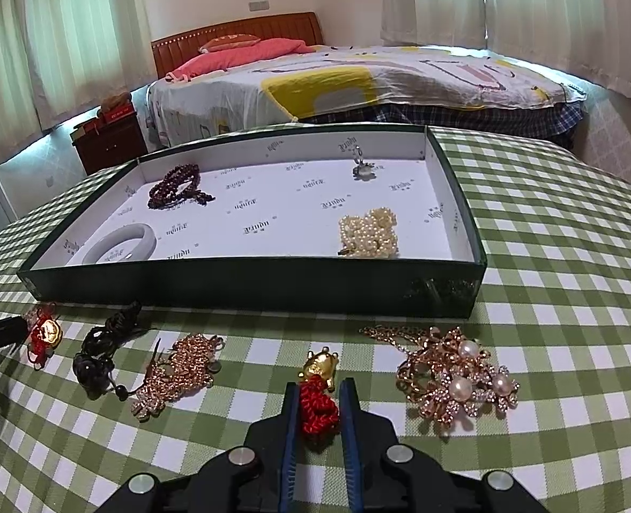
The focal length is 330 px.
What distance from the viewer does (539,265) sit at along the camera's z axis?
0.565ft

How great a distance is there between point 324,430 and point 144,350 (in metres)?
0.109

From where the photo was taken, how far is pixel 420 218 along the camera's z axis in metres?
0.219

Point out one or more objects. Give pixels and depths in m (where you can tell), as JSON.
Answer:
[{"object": "pearl brooch", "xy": [458, 377], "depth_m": 0.110}, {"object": "pearl bracelet", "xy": [370, 233]}, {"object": "dark green tray", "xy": [248, 286], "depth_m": 0.156}, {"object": "red-cord gold pendant", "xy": [43, 335]}, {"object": "dark red bead string", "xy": [172, 186]}, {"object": "black cord pendant", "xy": [99, 350]}]

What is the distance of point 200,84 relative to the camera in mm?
798

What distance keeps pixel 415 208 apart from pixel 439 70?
0.767 metres

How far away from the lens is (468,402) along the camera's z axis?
10.4 centimetres

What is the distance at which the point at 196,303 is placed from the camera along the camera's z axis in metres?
0.172

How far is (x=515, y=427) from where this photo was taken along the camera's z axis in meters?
0.099

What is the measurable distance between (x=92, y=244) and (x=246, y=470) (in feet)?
0.948

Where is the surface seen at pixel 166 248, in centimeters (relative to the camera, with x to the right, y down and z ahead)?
(-11.2, -0.9, 23.1)

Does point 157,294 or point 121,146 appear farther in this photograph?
point 121,146

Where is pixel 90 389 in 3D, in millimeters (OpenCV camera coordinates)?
(-124, 66, 136)

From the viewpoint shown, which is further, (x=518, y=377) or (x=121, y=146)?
(x=121, y=146)

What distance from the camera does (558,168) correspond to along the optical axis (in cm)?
29.3

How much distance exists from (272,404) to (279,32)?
9.582 feet

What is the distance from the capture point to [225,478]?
0.061m
